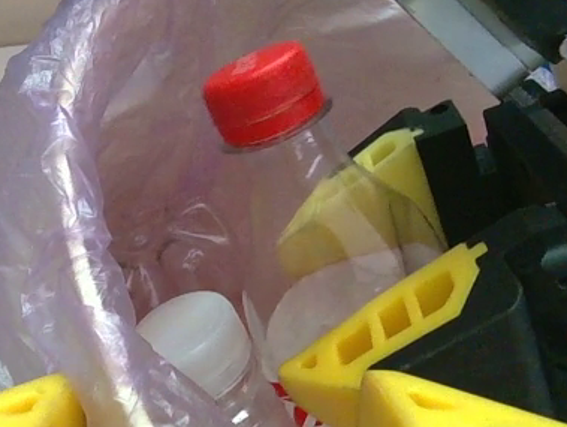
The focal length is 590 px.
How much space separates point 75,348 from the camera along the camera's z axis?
89 millimetres

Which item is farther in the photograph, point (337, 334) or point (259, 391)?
point (259, 391)

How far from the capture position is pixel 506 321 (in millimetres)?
124

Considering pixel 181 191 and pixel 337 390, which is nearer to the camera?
pixel 337 390

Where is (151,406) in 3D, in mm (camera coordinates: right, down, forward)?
(-19, 28, 84)

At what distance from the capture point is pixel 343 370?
0.477 feet

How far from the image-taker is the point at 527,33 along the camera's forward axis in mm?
125

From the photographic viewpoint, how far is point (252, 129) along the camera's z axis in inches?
6.12

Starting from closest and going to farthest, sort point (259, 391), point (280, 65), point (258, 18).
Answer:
1. point (280, 65)
2. point (259, 391)
3. point (258, 18)

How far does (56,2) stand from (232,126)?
0.517 meters

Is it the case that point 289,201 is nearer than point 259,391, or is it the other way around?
point 289,201

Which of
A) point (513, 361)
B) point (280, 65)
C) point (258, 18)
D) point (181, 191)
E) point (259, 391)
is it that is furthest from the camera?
point (181, 191)

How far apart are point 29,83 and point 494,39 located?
97 mm

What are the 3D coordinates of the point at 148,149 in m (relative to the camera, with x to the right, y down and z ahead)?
(-0.053, -0.025, 0.228)

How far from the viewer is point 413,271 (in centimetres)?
16.7

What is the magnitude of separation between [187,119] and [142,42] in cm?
5.5

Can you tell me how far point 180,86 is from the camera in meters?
0.215

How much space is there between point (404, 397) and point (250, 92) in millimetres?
92

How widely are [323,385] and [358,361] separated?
1.1 cm

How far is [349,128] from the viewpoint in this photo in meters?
0.290

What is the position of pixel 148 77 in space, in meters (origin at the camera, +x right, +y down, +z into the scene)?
(-0.046, -0.047, 0.196)

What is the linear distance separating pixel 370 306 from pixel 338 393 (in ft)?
0.077

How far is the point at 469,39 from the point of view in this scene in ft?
0.411
